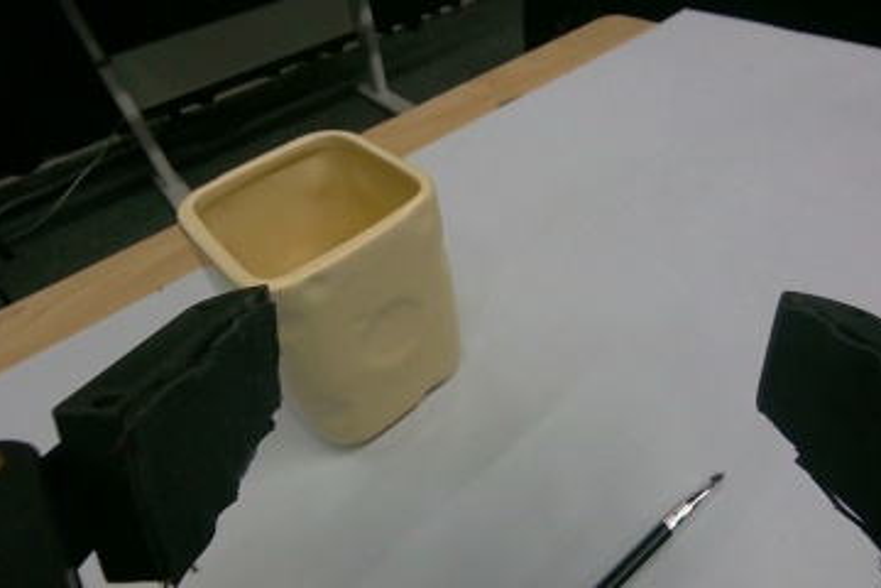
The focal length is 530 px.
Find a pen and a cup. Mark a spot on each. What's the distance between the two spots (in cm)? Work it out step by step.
Pen: at (659, 535), depth ≈ 21.0 cm
Cup: at (312, 224), depth ≈ 25.8 cm
Gap in the image plane ≈ 20.0 cm
Depth gap = 25.8 − 21.0 = 4.8 cm
Distance = √(gap in the image plane² + depth gap²) = √(20.0² + 4.8²) = 20.6 cm
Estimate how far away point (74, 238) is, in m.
1.503
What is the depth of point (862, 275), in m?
0.298
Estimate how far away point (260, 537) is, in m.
0.224
